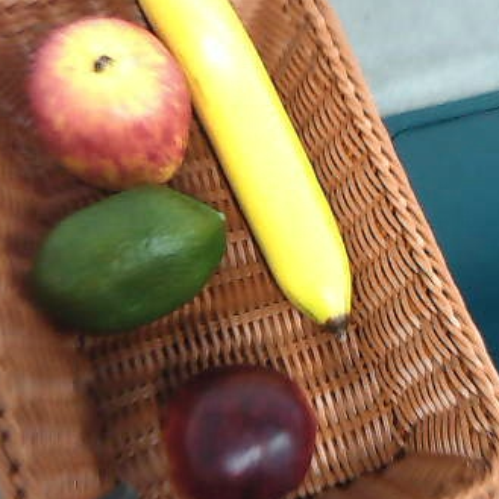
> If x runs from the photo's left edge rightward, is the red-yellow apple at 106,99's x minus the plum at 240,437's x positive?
No
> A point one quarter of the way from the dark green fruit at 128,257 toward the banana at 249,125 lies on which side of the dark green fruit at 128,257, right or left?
Right
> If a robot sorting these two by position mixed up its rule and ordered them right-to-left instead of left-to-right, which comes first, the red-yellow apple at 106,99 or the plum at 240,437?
The plum
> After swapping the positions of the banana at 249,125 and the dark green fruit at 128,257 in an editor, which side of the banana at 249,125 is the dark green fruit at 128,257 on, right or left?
Right
